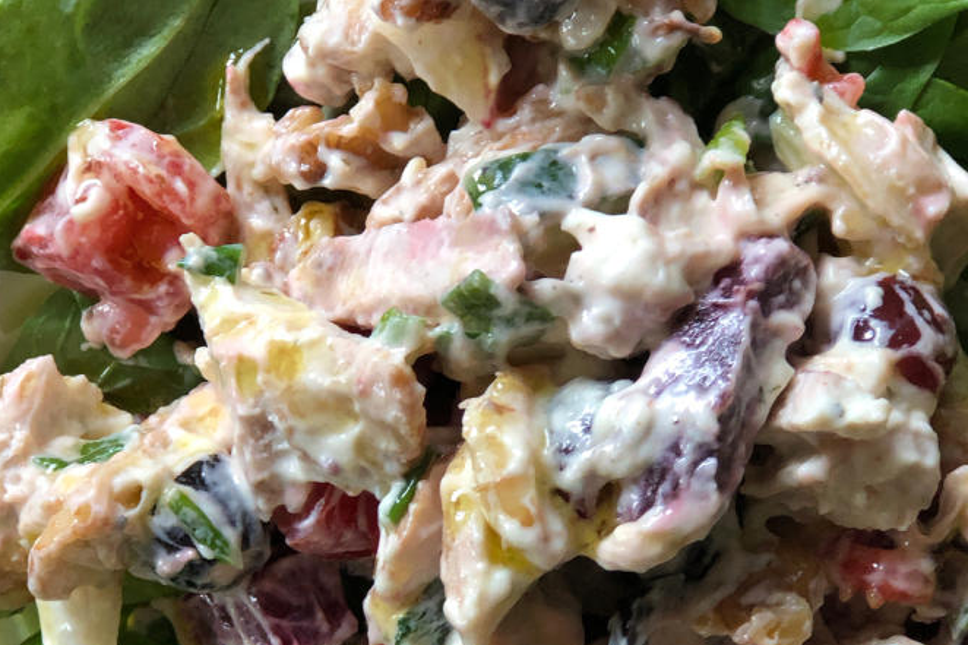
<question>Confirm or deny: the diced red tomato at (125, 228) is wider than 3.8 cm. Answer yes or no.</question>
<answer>No</answer>
